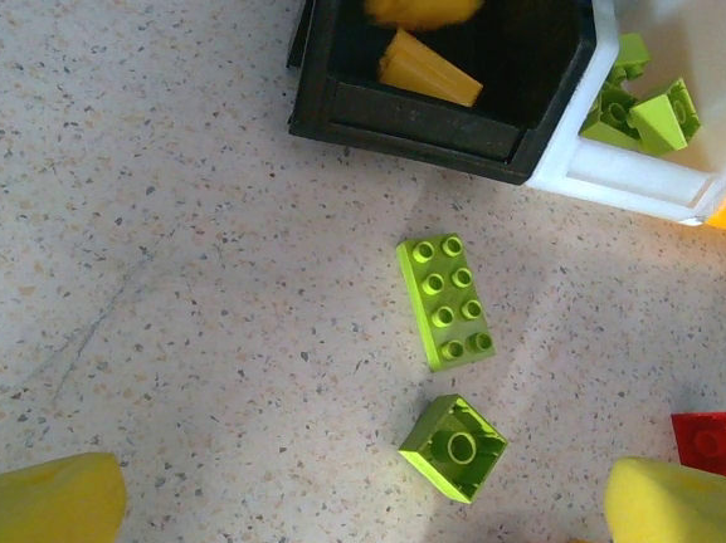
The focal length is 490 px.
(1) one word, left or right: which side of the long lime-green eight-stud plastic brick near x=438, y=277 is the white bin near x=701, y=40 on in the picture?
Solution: Right
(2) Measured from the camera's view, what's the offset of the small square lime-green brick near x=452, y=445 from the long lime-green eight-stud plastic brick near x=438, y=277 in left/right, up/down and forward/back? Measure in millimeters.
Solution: Right: 4mm; down: 74mm; back: 16mm
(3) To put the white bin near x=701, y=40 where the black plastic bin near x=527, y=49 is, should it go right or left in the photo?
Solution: Left
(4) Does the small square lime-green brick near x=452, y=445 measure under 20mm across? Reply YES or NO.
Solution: NO
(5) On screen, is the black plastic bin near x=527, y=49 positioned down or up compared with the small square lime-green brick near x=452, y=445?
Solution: Up
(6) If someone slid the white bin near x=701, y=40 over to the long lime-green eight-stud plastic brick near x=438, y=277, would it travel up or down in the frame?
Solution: Down
